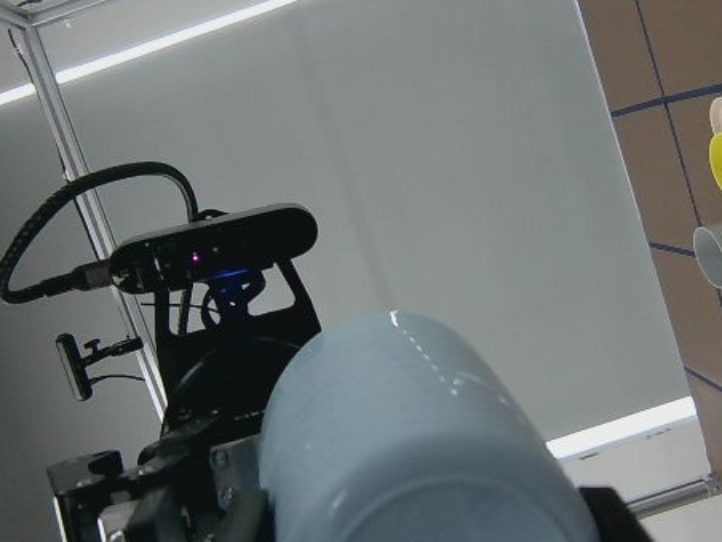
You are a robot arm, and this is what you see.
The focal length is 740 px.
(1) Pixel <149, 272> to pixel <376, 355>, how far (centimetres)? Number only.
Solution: 15.3
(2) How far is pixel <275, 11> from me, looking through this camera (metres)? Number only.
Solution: 2.334
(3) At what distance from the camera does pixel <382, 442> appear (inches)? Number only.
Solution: 5.2
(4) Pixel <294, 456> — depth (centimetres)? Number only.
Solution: 15.2
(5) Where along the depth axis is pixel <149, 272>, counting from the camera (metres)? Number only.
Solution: 0.294
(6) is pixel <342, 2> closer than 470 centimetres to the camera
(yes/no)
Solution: Yes
